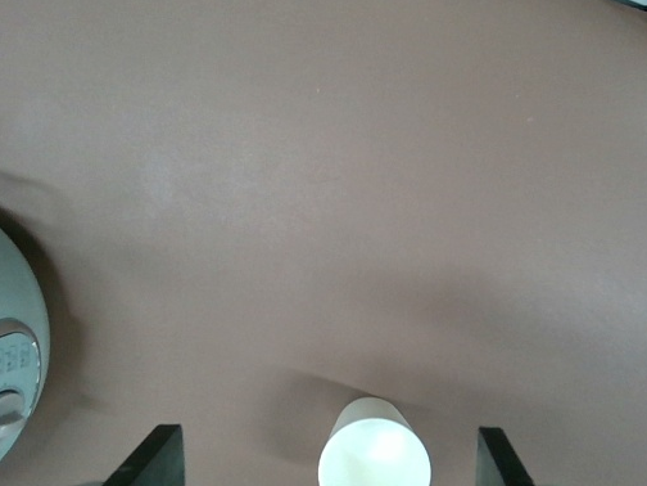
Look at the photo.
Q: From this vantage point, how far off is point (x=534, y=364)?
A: approximately 40.5 centimeters
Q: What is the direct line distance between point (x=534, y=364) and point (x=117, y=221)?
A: approximately 36.8 centimeters
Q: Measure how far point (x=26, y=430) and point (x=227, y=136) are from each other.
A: approximately 29.8 centimeters
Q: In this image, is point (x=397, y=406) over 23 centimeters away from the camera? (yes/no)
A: yes
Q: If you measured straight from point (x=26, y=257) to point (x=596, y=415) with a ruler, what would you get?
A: approximately 49.7 centimeters
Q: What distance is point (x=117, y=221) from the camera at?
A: approximately 42.2 centimeters
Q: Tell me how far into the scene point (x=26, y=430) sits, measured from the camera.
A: approximately 42.7 centimeters
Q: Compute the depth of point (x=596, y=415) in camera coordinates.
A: approximately 40.2 centimeters
